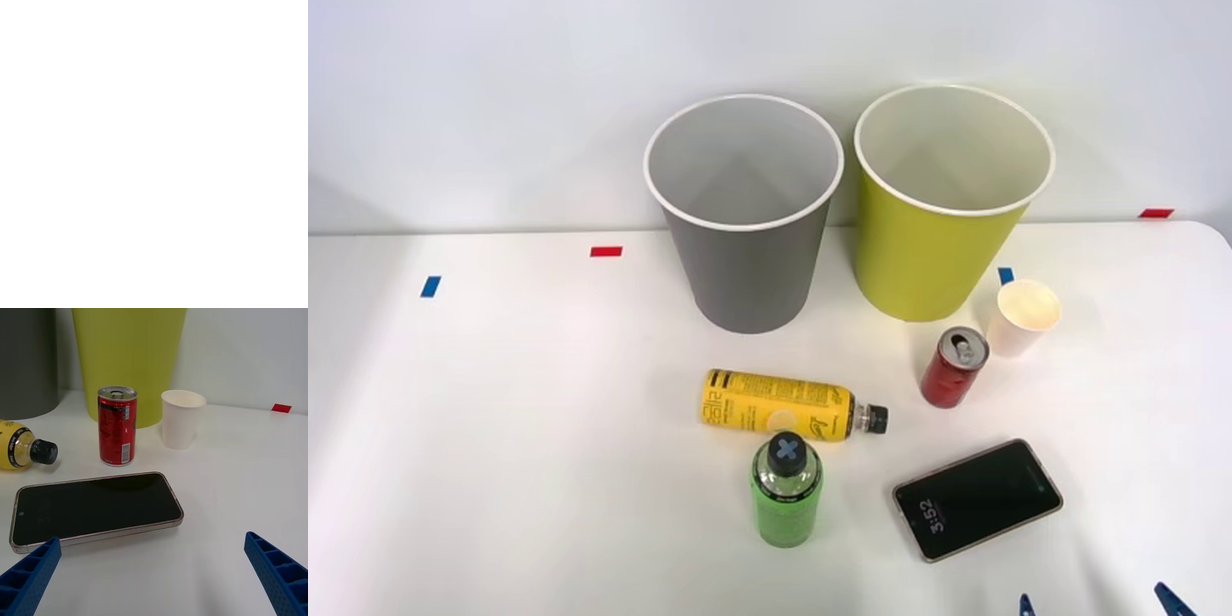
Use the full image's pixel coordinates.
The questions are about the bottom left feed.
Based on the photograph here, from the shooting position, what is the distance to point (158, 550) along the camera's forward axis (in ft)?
0.860

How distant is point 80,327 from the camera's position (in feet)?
1.283

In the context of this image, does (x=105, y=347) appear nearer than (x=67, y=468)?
No

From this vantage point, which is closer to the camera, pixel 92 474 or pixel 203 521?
pixel 203 521

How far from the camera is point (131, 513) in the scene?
0.250m

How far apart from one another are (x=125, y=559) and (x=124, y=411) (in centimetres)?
17.7

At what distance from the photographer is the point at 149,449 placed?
1.390 ft

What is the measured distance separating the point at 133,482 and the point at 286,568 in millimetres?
198

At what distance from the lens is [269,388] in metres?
0.602

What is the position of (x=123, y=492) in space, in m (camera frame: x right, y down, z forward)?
(-0.033, 0.033, 0.274)

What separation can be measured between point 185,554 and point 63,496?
141 mm

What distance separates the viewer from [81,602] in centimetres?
21.1

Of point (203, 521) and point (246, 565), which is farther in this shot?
point (203, 521)

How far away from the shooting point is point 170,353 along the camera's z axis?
427 millimetres

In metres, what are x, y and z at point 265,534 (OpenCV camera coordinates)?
(0.133, 0.086, 0.295)

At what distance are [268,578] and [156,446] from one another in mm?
332

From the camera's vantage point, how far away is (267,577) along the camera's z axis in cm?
11.3
